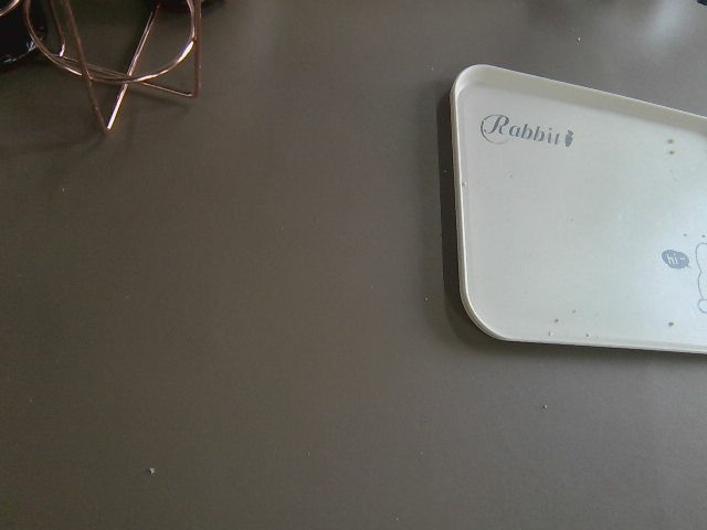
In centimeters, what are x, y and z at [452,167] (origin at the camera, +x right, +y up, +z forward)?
(7.4, 7.6, 38.6)

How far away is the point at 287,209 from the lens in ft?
1.108

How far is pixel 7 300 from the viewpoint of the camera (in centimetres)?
27.5

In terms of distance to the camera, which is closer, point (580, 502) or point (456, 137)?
point (580, 502)

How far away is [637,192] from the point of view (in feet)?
1.419

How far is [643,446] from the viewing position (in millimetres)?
361

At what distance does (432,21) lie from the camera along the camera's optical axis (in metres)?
0.424

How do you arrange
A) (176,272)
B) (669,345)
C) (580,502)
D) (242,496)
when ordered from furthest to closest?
1. (669,345)
2. (580,502)
3. (176,272)
4. (242,496)

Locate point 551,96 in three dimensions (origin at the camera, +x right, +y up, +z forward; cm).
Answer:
(16.7, 14.5, 43.4)

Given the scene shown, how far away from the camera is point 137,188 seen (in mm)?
314

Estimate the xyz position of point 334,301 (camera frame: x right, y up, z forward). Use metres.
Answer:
(-0.013, -0.022, 0.328)

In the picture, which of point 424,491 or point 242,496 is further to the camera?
point 424,491

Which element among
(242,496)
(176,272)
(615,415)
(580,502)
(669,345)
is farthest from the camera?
(669,345)

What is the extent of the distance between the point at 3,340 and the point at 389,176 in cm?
25.4

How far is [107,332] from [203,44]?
0.206 m

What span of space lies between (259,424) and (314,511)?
0.188 ft

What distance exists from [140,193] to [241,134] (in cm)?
7.7

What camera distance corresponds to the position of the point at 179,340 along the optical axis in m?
0.295

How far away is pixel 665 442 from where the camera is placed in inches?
14.47

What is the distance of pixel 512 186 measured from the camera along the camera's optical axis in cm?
39.5

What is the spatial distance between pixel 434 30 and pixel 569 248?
208mm

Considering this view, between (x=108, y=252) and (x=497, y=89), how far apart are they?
0.318 metres

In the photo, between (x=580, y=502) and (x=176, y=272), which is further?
(x=580, y=502)
